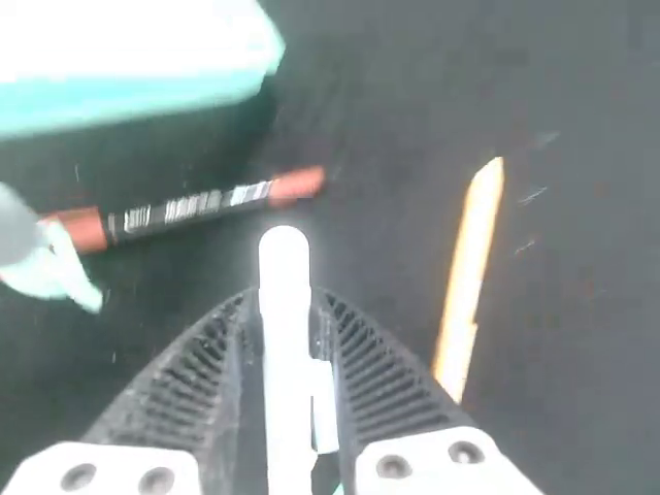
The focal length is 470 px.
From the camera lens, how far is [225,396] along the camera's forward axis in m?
0.093

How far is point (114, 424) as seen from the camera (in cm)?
8.3

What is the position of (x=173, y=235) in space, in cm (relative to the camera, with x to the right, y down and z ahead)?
(-7.1, -0.2, 22.3)

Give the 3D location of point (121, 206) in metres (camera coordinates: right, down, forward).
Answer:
(-0.095, -0.016, 0.220)

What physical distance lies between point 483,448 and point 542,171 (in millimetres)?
232

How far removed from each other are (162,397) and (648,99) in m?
0.338

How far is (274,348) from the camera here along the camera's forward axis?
12.6cm

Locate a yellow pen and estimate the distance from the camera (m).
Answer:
(469, 279), 0.248 m

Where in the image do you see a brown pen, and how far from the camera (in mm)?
(197, 211), 218 mm

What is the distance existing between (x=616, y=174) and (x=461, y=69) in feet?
0.380

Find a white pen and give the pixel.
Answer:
[284,253]

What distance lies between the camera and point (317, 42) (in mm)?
250

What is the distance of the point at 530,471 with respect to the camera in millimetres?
249

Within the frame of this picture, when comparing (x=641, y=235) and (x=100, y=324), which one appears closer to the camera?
(x=100, y=324)

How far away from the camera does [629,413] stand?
10.52 inches

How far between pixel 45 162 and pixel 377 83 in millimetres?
169

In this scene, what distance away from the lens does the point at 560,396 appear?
25.8cm

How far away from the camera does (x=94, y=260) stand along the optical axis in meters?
0.215
